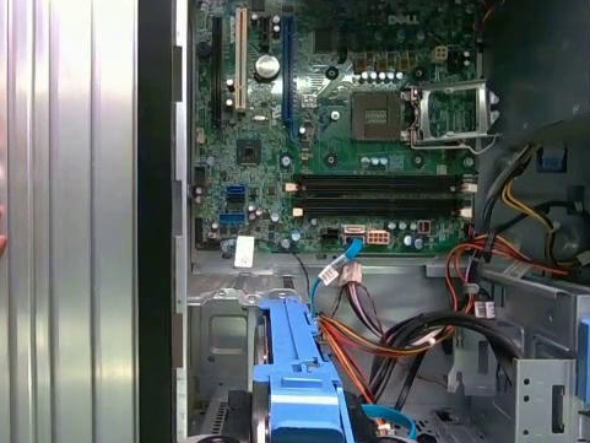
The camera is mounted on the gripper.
**Question:** Report the depth value at the blue carrier at (x=302, y=401). [inches] A rough figure will do.
**Answer:** The depth is 5 inches.

**Question:** Pixel (x=508, y=393) is how far from the camera, in inches? A rough figure will do.
**Answer:** Around 15 inches.

**Question:** From the camera, how far is pixel (x=580, y=16), in inches? A rough figure will do.
**Answer:** The camera is 12 inches from pixel (x=580, y=16).

